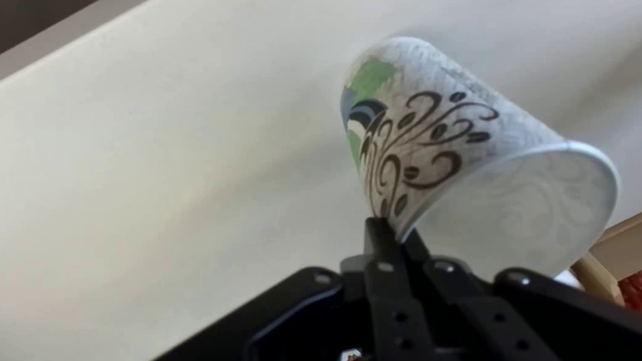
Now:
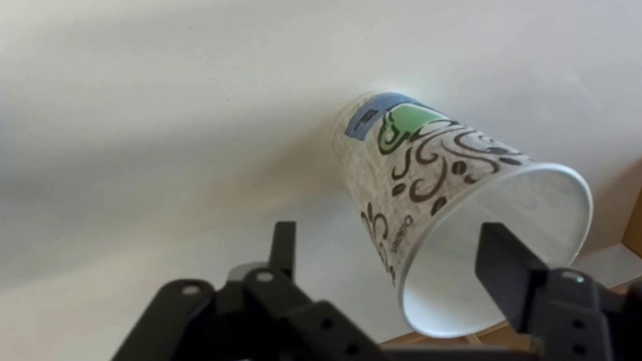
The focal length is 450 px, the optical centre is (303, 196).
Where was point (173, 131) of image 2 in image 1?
[548, 65]
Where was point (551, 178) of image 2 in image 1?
moved
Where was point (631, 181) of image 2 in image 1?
out of view
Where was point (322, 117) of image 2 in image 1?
out of view
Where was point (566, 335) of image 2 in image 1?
on the gripper
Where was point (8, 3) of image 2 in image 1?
[470, 1]
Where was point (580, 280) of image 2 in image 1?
on the gripper
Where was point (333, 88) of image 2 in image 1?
out of view
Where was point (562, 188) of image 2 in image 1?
moved
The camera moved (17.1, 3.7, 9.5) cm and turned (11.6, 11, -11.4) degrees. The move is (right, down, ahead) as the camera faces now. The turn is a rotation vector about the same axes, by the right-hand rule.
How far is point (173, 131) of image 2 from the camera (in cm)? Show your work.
Match in image 1: (548, 65)
Lens distortion: small
With the camera's turn undone = (548, 65) rotated by (-11.6, -11, 11.4) degrees = (451, 203)
Parallax in x = 451 - 173 = 278 px
Pixels from centre = 451 - 303 = 148 px
Depth = (focal length * move right - pixels from centre * move ahead) / parallax = (450 * 17.1 - 148 * 9.5) / 278 = (7695 - 1406) / 278 = 6289 / 278 = 22.6 cm
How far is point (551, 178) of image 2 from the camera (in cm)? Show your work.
Match in image 1: it moved, so can't triangulate
Estimated depth ~ 16.1 cm
